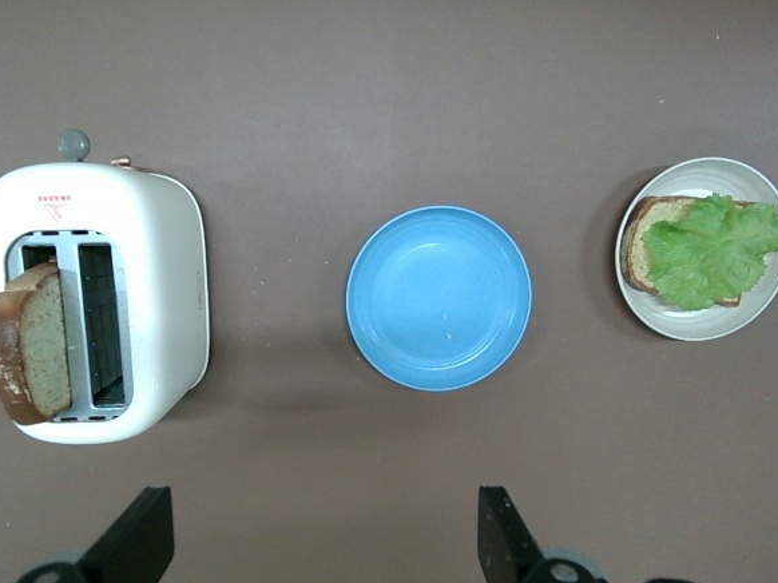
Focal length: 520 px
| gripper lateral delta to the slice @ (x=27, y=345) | Left: 215 millimeters |
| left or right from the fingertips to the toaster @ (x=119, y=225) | Left |
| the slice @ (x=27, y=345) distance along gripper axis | 184 millimeters |
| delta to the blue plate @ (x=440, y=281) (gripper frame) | Right: 97 millimeters, then up: 48 millimeters, then forward: 406 millimeters |
